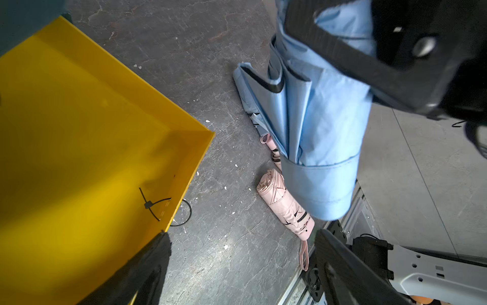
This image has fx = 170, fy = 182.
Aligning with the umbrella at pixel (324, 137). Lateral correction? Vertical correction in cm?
Right 5.0 cm / up 4.5 cm

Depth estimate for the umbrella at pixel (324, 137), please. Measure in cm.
10.4 cm

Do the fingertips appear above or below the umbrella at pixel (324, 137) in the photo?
Below

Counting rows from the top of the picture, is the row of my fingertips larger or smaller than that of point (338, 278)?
Smaller

